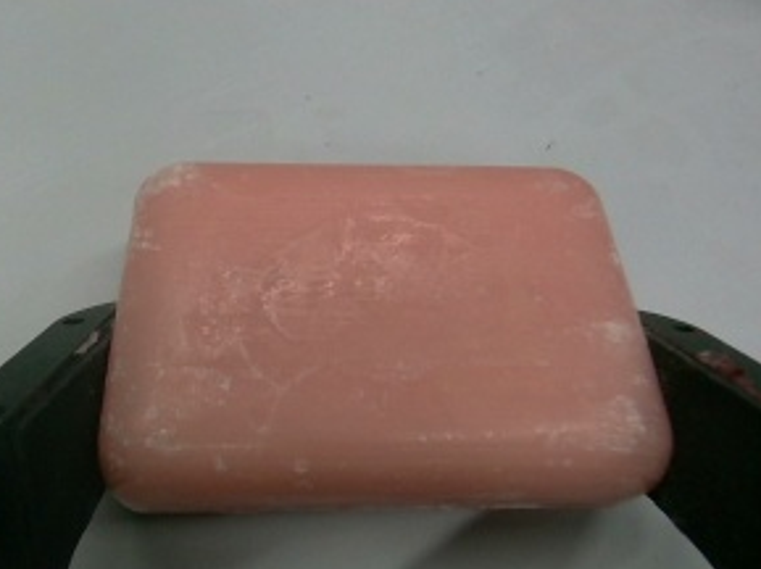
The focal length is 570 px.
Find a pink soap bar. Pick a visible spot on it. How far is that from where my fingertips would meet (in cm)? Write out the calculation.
Where the fingertips would meet: at (362, 336), depth ≈ 11.2 cm
Pink soap bar: at (383, 349), depth ≈ 7.2 cm
Ahead = object depth - fingertip depth = 7.2 - 11.2 = -4.0 cm
Right of the fingertips ≈ -0.1 cm
Down from the fingertips ≈ -0.1 cm
Straight-line distance = sqrt(ahead^2 + right^2 + down^2) = sqrt((-4.0)^2 + (-0.1)^2 + (-0.1)^2) = 4.0 cm
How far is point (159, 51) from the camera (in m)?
0.144
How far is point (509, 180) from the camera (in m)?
0.087
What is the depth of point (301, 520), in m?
0.092
